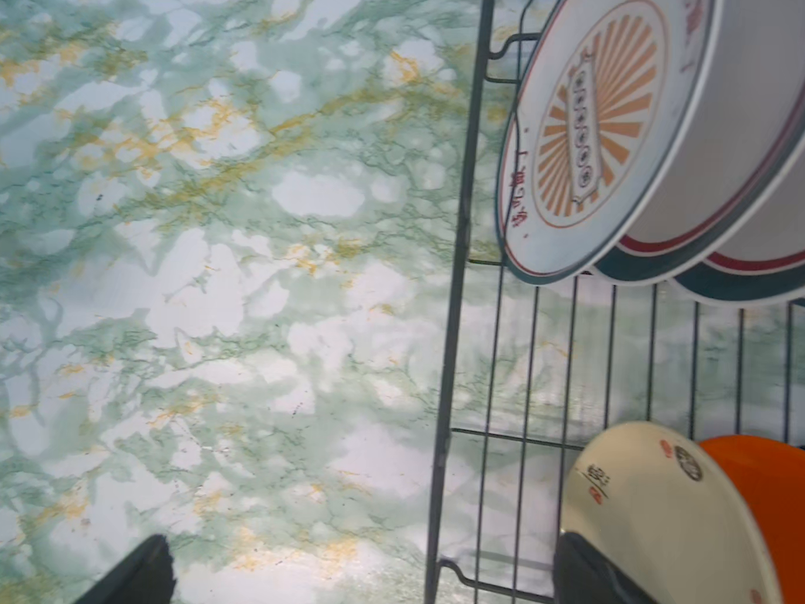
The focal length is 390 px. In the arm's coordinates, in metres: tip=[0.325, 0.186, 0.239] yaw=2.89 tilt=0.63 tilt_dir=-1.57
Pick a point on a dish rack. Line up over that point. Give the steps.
Dish rack: pixel (454, 354)
Going straight down, the gripper lands at: (404, 443)
Offset right in the picture ≈ 0.041 m
Offset up in the picture ≈ 0.067 m
Picture right, in the arm's axes = (cos(yaw), sin(yaw)) = (cos(2.89), sin(2.89)) = (-0.969, 0.249)
Picture up, in the arm's axes = (-sin(yaw), cos(yaw)) = (-0.249, -0.969)
Move = offset right × picture right + offset up × picture up = 0.041 × (-0.969, 0.249) + 0.067 × (-0.249, -0.969) = (-0.056, -0.055) m
Target = tip + move = (0.325, 0.186) + (-0.056, -0.055) = (0.269, 0.131) m
Distance to move = √((-0.056)² + (-0.055)²) = 0.078 m
Lined up already (within 0.02 m)? 0.078 ≥ 0.02, so no
